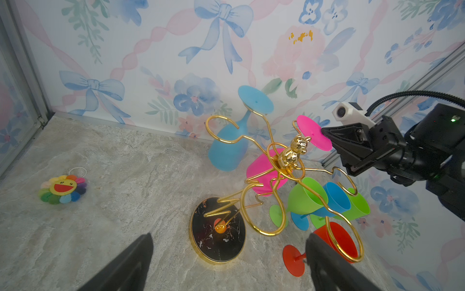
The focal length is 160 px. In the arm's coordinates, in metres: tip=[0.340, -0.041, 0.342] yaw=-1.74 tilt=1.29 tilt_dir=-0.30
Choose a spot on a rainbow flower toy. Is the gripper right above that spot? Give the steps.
Rainbow flower toy: at (63, 188)
Where the gripper would land: below the picture
Offset right in the picture: about -0.238 m
Offset up in the picture: about 0.164 m
Picture right, in the arm's axes = (cos(yaw), sin(yaw)) = (cos(-1.74), sin(-1.74)) = (-0.168, -0.986)
Picture up, in the arm's axes = (-sin(yaw), cos(yaw)) = (0.986, -0.168)
Move = offset right * picture right + offset up * picture up = -0.238 * (-0.168, -0.986) + 0.164 * (0.986, -0.168) = (0.202, 0.207) m
New position = tip + move = (0.340, -0.041) + (0.202, 0.207) = (0.542, 0.166) m
Distance to move = sqrt(0.202^2 + 0.207^2) = 0.289 m
Lined up (within 0.02 m)? 0.289 >= 0.02, so no
